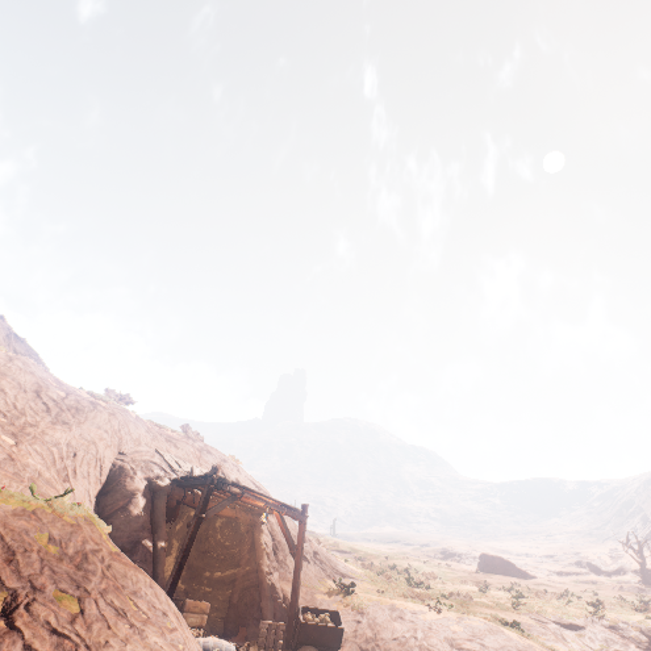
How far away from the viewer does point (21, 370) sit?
15.2 metres

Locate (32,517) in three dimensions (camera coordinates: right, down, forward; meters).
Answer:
(-4.80, 3.20, 7.05)

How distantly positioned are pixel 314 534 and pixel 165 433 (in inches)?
1980

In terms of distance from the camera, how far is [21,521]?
6.85 metres

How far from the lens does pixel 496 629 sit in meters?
14.3

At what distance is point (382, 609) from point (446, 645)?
267 centimetres

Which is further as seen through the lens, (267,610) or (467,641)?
(267,610)

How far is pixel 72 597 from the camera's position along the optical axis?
6.00m

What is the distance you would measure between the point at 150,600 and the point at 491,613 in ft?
66.3

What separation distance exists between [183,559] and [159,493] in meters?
2.87

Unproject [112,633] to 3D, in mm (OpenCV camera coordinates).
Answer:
(-2923, 4276, 5753)

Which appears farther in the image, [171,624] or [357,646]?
[357,646]

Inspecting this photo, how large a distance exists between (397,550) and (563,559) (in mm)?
25920

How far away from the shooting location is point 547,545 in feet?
237

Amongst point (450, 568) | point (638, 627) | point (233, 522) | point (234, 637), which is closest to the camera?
point (234, 637)

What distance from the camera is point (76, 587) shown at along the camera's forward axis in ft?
20.4

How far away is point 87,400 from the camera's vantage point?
51.6ft

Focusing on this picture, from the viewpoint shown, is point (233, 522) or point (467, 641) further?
point (233, 522)

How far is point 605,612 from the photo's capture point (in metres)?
23.2

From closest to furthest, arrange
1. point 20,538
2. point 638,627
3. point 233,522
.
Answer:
point 20,538 → point 233,522 → point 638,627

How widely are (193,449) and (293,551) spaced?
6.76m

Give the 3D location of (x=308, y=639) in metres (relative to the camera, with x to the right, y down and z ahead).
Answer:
(-0.53, 10.31, 13.20)

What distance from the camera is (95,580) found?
21.6 ft
